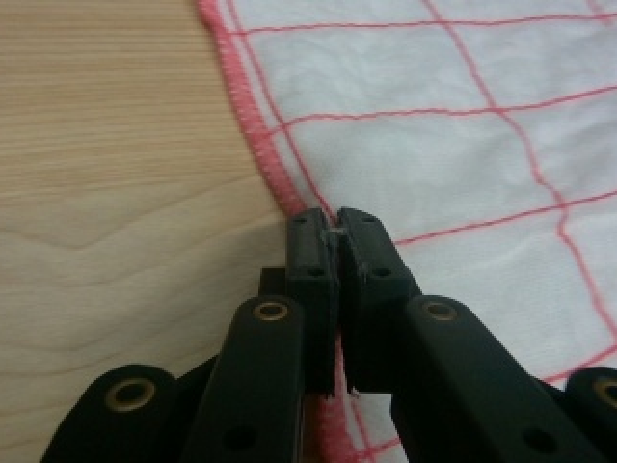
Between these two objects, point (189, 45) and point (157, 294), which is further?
point (189, 45)

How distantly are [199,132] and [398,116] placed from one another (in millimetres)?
68

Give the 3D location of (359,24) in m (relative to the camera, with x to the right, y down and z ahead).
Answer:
(0.020, -0.082, 0.165)

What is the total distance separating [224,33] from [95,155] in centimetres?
6.6

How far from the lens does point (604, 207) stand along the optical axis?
5.82 inches

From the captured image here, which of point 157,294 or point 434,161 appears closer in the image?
point 157,294

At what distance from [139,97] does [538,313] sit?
0.136 m

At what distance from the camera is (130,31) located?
5.45 inches

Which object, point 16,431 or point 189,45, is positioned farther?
point 189,45

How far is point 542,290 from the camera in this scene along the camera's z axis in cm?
12.7

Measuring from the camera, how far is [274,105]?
5.39 inches

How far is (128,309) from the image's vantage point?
98mm

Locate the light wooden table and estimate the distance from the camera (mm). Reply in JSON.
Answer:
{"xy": [47, 145], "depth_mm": 113}

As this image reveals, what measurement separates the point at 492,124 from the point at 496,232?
4.6 centimetres

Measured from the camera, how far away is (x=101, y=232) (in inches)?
4.15

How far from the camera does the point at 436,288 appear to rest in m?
0.113

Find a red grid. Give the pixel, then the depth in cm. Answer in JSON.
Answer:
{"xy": [535, 163], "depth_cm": 15.1}

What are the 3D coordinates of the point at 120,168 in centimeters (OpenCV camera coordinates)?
(-5.3, -1.8, 11.5)

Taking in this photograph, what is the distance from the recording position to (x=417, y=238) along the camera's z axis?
0.410 feet
